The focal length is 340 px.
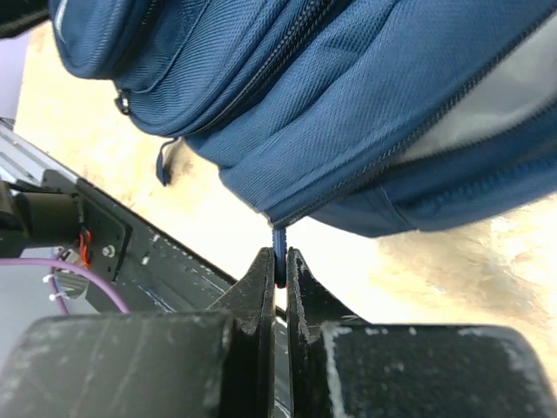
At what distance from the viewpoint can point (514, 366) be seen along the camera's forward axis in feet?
0.100

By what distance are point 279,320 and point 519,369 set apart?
10.07 inches

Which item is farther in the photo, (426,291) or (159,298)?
(159,298)

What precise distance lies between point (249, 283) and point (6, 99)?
66.0 centimetres

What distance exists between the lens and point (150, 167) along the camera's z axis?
36.4cm

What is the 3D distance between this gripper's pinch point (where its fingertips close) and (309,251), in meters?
0.118

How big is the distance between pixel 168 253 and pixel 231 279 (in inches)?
3.28

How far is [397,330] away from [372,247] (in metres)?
0.212

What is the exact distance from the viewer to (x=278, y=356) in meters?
0.274

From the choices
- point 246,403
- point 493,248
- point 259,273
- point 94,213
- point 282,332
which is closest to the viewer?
point 246,403

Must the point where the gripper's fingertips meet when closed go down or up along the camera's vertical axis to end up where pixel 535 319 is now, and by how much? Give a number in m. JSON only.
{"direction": "down", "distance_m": 0.041}

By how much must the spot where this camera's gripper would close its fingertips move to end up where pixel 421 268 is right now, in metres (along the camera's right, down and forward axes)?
(0.090, 0.017, 0.072)

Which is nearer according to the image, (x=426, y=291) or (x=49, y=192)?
(x=426, y=291)

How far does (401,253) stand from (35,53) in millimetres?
588

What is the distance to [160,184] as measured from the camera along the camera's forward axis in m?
0.356

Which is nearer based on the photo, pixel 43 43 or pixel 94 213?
pixel 94 213

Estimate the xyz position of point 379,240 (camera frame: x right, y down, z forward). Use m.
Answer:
(0.064, 0.018, 0.236)

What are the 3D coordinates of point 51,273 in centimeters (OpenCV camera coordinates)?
(-31.6, 7.9, 45.8)

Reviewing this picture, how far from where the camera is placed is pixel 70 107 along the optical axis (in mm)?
451

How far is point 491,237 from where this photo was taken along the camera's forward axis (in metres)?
0.201

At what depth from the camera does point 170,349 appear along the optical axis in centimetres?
3.2

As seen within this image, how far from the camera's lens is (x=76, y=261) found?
42.4cm

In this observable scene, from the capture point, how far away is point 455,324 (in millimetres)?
33

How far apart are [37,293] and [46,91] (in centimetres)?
29.0

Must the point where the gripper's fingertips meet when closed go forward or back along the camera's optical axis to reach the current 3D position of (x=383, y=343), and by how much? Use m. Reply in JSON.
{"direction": "back", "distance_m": 0.117}

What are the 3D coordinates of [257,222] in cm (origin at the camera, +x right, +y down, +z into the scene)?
(-2.4, 0.7, 29.1)

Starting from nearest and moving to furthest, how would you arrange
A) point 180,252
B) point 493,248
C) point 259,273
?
point 259,273 → point 493,248 → point 180,252
